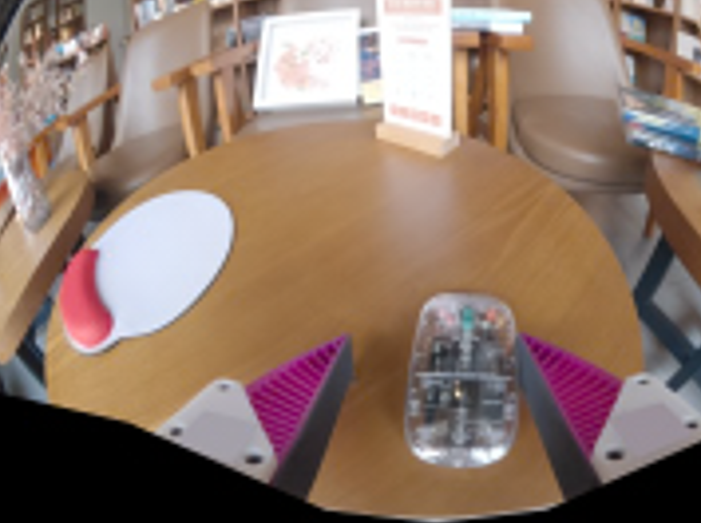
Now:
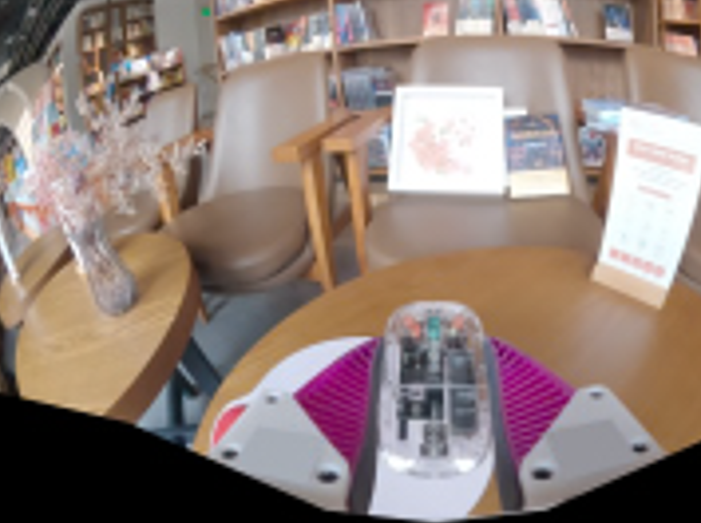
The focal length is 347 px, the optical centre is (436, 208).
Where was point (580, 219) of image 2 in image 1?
hidden
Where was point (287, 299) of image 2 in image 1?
hidden
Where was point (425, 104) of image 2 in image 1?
[290, 31]
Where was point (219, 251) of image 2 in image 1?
[116, 178]
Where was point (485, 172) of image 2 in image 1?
[340, 84]
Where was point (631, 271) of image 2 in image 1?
[411, 124]
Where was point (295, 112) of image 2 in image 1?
[184, 55]
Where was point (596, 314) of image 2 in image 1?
[367, 162]
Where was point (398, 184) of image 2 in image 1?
[262, 102]
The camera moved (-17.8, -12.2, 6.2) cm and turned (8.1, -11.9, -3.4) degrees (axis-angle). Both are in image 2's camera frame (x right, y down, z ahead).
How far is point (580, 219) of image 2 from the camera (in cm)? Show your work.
Match in image 1: hidden, so can't triangulate
Depth ≈ 73.5 cm
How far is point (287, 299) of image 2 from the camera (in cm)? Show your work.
Match in image 1: hidden, so can't triangulate
Depth ≈ 119.8 cm
